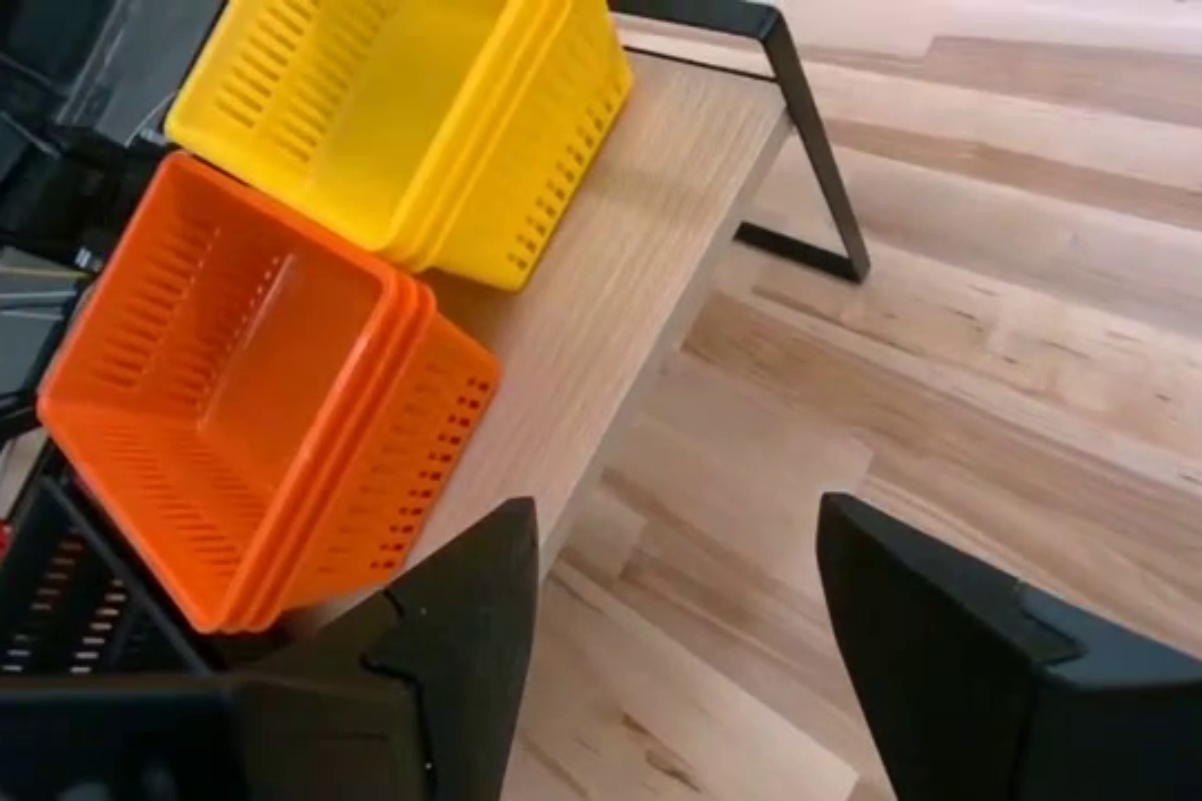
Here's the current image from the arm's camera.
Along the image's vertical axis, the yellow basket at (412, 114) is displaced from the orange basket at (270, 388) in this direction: up.
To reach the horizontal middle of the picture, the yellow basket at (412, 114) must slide right.
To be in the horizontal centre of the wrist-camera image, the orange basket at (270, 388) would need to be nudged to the right.
